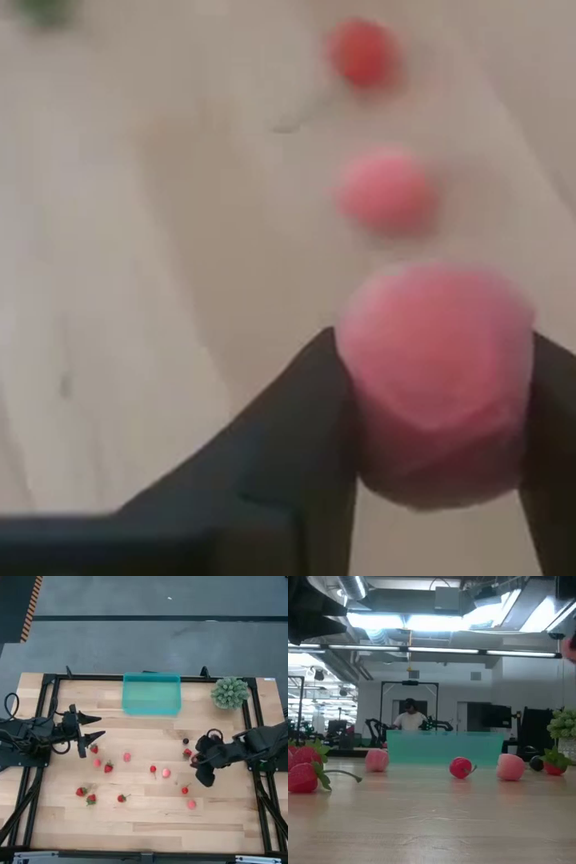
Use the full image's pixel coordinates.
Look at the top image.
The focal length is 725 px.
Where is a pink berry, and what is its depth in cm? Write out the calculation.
Pixel: (432, 379)
Opposite edges: (435, 263), (435, 508)
Size in pixels = 508 - 263 = 245 px
Real size ≈ 3.1 cm
Distance from the camera = focal length * real size / size in pixels = 725 * 3.1 / 245 = 9.2 cm
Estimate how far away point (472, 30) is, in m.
0.278
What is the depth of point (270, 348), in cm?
27.1
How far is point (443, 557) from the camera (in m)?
0.237
